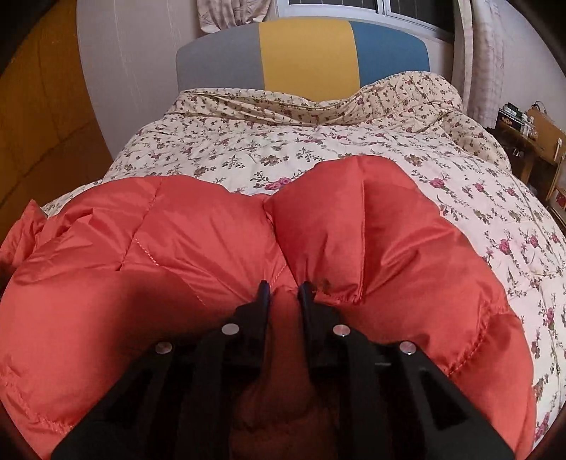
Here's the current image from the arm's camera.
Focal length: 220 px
**Say the depth of the spot at [356, 104]. (in m)**
0.676

**What's the depth of the spot at [433, 286] in this frame? (in m)**
0.084

**Pick the nearer of the spot at [222, 65] and the spot at [166, 213].**
spot at [166, 213]

**Compare the spot at [254, 183] with the spot at [284, 130]: which one is closer to the camera?**
spot at [254, 183]

**the depth at the spot at [329, 179]? (in m)**
0.125

**distance from the spot at [254, 183] to the spot at [222, 65]? (in m)**
0.792

